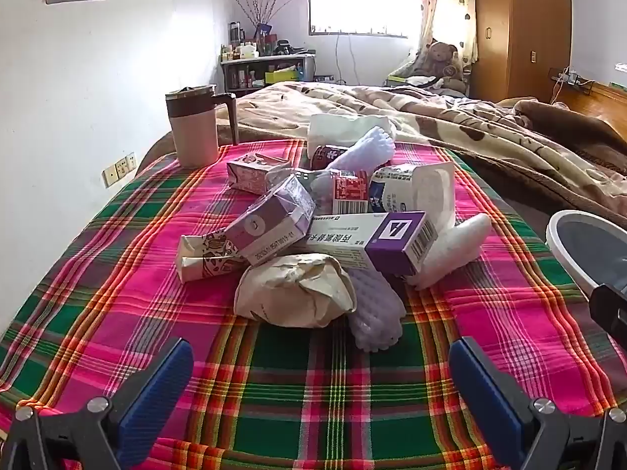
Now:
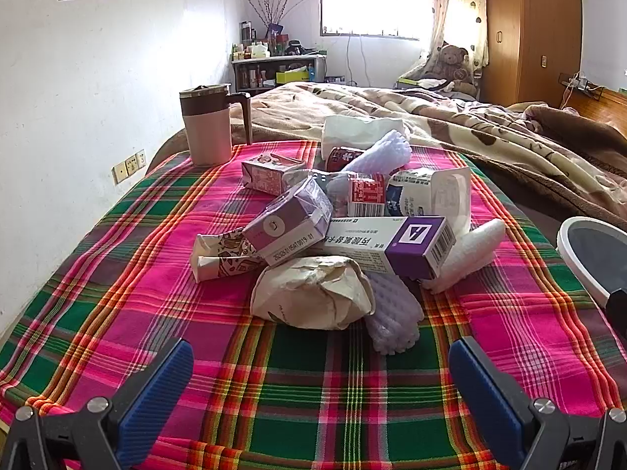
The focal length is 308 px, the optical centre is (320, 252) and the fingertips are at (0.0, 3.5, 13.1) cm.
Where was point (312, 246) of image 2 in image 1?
[293, 245]
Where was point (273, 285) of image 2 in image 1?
[254, 284]
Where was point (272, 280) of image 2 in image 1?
[253, 279]
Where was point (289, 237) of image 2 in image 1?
[270, 235]
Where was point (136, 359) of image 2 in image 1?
[123, 360]
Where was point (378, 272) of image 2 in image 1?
[360, 269]
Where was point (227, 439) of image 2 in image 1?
[211, 438]
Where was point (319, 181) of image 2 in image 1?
[301, 179]
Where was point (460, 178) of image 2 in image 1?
[443, 172]
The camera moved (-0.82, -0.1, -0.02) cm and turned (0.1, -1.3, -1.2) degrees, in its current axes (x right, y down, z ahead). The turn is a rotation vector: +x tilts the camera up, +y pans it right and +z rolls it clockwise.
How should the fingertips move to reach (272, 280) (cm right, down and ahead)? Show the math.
Same point in image 1: (253, 279)
Lens distortion: small
With the camera's turn undone = (253, 279) rotated by (-0.1, 1.3, 1.2) degrees = (260, 278)
Disparity in x = 260 - 272 = -12 px
Pixels from centre = 260 - 320 = -60 px
Depth = (focal length * move right - pixels from centre * move ahead) / disparity = (308 * (-0.82) - (-60) * (-0.02)) / (-12) = (-252.56 - 1.2) / (-12) = -253.76 / (-12) = 21.1 cm
Right of the camera = (x - centre x) * depth / focal length = (272 - 320) * 21.1 / 308 = -3.3 cm
Down from the camera = (y - centre y) * depth / focal length = (280 - 252) * 21.1 / 308 = 1.9 cm
From the fingertips = (right, down, depth) - fingertips = (-3.3, 1.9, 21.1) - (0.0, 3.5, 13.1) = (-3.3, -1.6, 8.0) cm
Would closing now pinch that exact spot? no
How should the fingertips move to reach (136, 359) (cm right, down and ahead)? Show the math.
Same point in image 1: (123, 360)
Lens distortion: too large to triangulate
Depth by eye ~ 18.4 cm
Right of the camera ~ -13.3 cm
Down from the camera ~ 7.7 cm
From the fingertips = (right, down, depth) - fingertips = (-13.3, 7.7, 18.4) - (0.0, 3.5, 13.1) = (-13.3, 4.2, 5.3) cm
Would closing now pinch that exact spot? no
